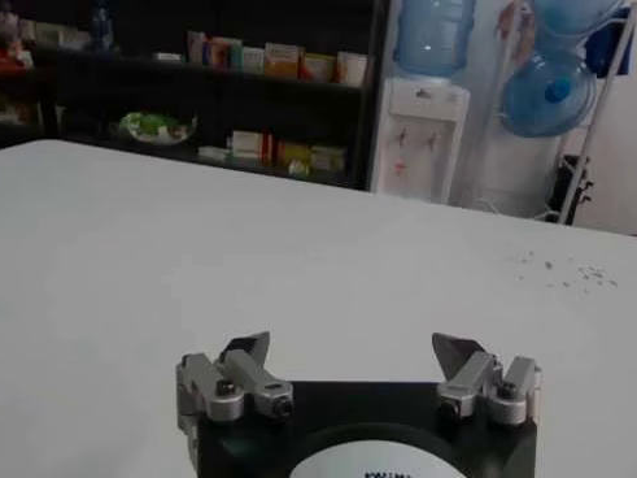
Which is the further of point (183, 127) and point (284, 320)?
point (183, 127)

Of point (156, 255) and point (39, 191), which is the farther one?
point (39, 191)

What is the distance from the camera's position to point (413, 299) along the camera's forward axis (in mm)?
423

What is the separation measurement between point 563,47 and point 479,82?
33.5 centimetres

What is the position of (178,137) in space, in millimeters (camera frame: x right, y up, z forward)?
(-629, 457, 1953)

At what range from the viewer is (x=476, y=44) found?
1627mm

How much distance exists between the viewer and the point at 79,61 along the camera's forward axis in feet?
6.773

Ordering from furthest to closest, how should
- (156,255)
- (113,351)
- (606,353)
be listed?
(156,255)
(606,353)
(113,351)

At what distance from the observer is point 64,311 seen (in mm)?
367

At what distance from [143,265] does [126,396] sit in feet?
0.581

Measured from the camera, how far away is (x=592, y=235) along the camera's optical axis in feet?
1.980

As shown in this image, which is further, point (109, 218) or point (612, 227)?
point (612, 227)

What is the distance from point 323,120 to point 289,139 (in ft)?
0.598

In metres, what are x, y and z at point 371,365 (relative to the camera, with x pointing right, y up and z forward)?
(0.042, -0.099, 0.335)

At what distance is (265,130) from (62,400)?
5.885ft

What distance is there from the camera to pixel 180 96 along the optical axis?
2.014 meters

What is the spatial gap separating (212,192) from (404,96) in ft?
3.323

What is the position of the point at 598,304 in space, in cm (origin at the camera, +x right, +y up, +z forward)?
(29.4, -6.9, 43.8)

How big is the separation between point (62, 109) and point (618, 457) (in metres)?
2.401

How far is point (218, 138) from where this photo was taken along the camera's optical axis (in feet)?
6.723

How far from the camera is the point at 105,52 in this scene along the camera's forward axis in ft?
5.999

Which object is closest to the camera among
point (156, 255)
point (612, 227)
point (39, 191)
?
point (156, 255)

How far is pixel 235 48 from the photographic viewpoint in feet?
5.959
